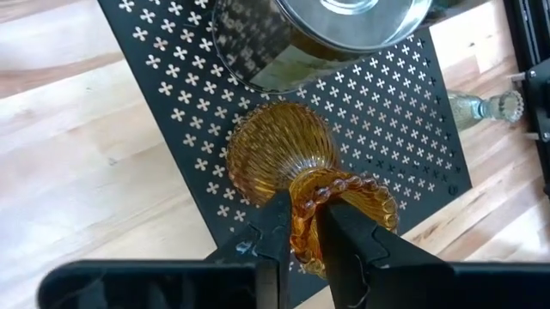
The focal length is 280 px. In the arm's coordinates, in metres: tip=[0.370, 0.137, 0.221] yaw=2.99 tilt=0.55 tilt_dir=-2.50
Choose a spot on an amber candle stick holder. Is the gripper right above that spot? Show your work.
Amber candle stick holder: pixel (288, 163)
Going straight down, the gripper lands at: (247, 191)
Offset right in the image ~ -0.001 m
Offset up in the image ~ 0.017 m
Image right, in the arm's axes = (cos(yaw), sin(yaw)) = (cos(2.99), sin(2.99)) = (-0.989, 0.151)
Image up, in the arm's axes = (-sin(yaw), cos(yaw)) = (-0.151, -0.989)
Move = offset right * image right + offset up * image up = -0.001 * (-0.989, 0.151) + 0.017 * (-0.151, -0.989) = (-0.002, -0.017) m
New position = tip + move = (0.370, 0.137) + (-0.002, -0.017) = (0.368, 0.120) m
Length of the move = sqrt((-0.002)**2 + (-0.017)**2) = 0.017 m
Lined up (within 0.02 m)? 0.017 < 0.02, so yes
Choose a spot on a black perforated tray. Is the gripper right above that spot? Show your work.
Black perforated tray: pixel (388, 112)
Going straight down, the gripper lands at: (247, 191)
Offset right in the image ~ 0.103 m
Offset up in the image ~ 0.055 m
Image right, in the arm's axes = (cos(yaw), sin(yaw)) = (cos(2.99), sin(2.99)) = (-0.989, 0.151)
Image up, in the arm's axes = (-sin(yaw), cos(yaw)) = (-0.151, -0.989)
Move = offset right * image right + offset up * image up = 0.103 * (-0.989, 0.151) + 0.055 * (-0.151, -0.989) = (-0.110, -0.039) m
New position = tip + move = (0.370, 0.137) + (-0.110, -0.039) = (0.260, 0.098) m
Length of the move = sqrt((-0.110)**2 + (-0.039)**2) = 0.117 m
Lined up (within 0.02 m)? 0.117 >= 0.02, so no
